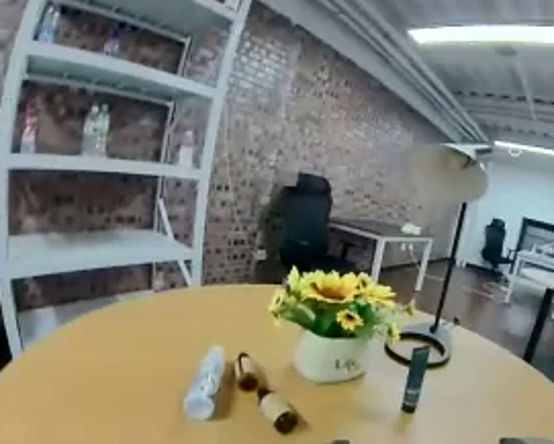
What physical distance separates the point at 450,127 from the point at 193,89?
14.437ft

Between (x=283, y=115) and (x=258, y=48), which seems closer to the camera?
(x=258, y=48)

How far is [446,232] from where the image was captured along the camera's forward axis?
17.709 feet

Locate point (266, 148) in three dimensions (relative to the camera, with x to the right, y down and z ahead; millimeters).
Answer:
(-100, -616, 2765)

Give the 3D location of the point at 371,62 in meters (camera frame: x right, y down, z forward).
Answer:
(0.883, -1.774, 3.217)

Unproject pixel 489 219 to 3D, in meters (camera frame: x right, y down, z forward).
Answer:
(3.817, -0.178, 4.807)

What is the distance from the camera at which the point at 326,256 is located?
106.97 inches

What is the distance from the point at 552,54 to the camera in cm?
194.2

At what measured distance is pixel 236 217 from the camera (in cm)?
269.9

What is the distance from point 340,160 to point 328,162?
0.584 feet

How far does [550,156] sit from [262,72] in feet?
15.821

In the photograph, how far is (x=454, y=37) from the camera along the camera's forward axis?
1954 mm

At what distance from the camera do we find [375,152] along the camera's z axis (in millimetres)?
3632

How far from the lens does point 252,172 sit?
2726 millimetres

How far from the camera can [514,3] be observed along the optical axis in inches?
74.78

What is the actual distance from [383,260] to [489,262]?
90.26 inches

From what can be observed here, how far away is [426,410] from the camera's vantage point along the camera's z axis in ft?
1.242

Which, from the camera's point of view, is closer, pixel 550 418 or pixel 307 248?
pixel 550 418

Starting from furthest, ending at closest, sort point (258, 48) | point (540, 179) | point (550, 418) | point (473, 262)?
point (473, 262), point (540, 179), point (258, 48), point (550, 418)

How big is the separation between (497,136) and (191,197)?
516.9 centimetres

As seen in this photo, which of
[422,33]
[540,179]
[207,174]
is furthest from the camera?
[540,179]

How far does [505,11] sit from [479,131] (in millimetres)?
2759
